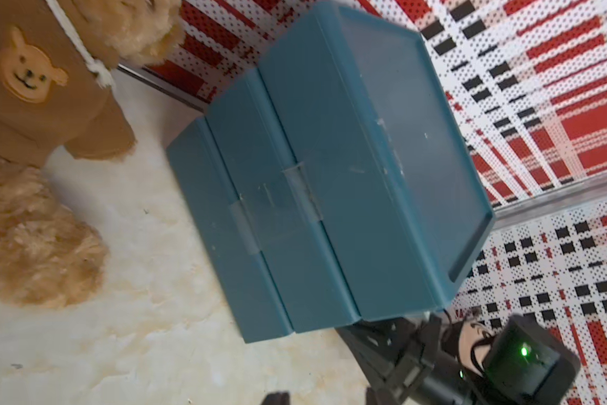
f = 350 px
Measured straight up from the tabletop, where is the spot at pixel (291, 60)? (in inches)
7.1 inches
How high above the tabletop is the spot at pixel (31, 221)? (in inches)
2.1 inches
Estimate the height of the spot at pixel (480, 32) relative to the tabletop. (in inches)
10.6 inches
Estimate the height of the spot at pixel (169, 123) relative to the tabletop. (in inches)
0.0 inches
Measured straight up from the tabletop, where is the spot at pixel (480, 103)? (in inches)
8.8 inches
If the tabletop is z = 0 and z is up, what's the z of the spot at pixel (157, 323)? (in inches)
0.0 inches
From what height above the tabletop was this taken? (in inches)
12.6 inches
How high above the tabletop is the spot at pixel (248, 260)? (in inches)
2.3 inches
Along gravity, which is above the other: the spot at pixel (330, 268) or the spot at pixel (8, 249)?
The spot at pixel (330, 268)
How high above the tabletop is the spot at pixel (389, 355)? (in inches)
4.1 inches
